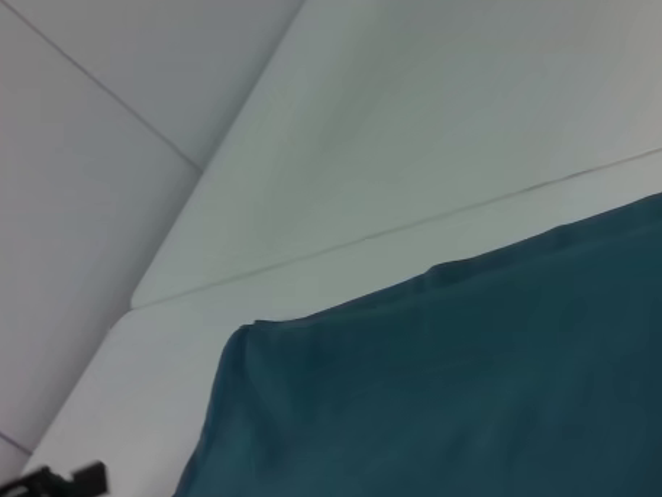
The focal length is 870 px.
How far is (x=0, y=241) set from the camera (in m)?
0.91

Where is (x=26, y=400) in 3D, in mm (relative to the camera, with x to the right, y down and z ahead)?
(-317, 158, 915)

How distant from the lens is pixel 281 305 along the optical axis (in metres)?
0.68

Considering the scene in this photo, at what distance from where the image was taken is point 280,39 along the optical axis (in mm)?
1160

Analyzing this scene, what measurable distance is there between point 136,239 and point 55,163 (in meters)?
0.13

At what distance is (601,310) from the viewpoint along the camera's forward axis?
1.381 ft

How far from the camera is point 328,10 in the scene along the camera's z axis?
1092 mm

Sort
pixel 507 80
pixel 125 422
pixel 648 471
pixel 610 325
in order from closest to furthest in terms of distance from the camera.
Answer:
pixel 648 471
pixel 610 325
pixel 507 80
pixel 125 422

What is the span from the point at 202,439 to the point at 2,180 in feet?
1.45

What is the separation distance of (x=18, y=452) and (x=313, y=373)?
0.47 m

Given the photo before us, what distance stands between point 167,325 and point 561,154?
44.3cm

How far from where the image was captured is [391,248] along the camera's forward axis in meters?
0.60

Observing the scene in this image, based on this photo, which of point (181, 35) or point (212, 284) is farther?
point (181, 35)

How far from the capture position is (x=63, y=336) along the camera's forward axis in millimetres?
943

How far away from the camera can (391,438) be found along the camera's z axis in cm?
47.8

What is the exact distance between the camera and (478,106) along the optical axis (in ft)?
2.09

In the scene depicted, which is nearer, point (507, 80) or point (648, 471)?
point (648, 471)

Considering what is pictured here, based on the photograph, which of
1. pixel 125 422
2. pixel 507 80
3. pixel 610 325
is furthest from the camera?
pixel 125 422

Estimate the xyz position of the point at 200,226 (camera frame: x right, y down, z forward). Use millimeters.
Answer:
(-140, -23, 937)

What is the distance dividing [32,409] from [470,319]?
0.59 meters

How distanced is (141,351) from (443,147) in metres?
0.38

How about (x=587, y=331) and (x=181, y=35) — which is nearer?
(x=587, y=331)

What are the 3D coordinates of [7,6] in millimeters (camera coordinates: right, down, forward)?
(-347, -260, 933)
